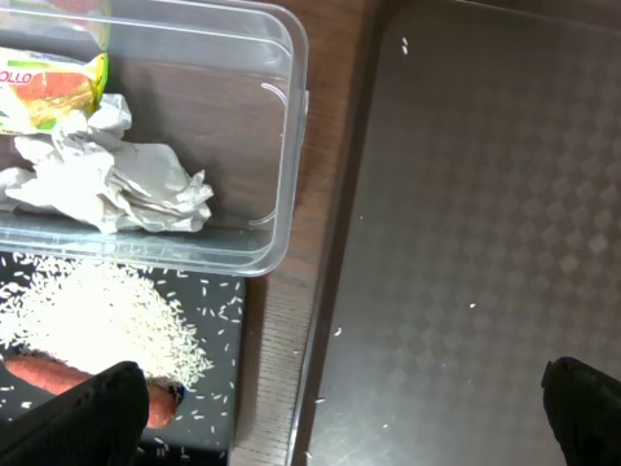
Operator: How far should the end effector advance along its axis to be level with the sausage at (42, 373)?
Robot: 16.1 centimeters
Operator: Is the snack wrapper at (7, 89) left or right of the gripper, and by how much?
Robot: left by 22.3 centimeters
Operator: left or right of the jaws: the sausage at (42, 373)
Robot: left
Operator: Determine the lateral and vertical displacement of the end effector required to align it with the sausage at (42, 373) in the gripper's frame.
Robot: left by 22.3 centimeters, then down by 15.7 centimeters
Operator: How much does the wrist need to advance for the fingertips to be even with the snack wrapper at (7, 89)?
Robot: 21.9 centimeters
